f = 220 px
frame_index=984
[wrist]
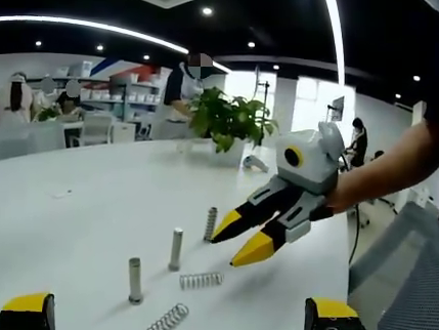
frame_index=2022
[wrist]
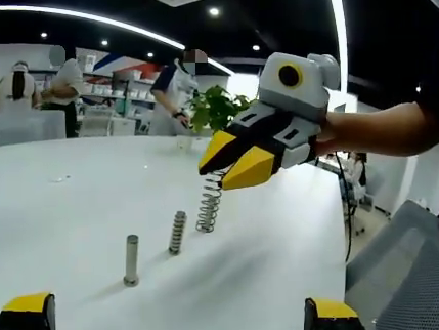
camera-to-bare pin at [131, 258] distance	0.18m.
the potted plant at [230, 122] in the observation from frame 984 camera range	0.90m.
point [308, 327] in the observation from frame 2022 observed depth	0.08m.
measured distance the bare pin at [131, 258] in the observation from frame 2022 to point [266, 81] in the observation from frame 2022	0.23m.
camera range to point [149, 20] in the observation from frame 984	3.59m.
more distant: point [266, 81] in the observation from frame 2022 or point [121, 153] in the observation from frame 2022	Point [121, 153] in the observation from frame 2022.
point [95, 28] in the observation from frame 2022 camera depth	3.73m.
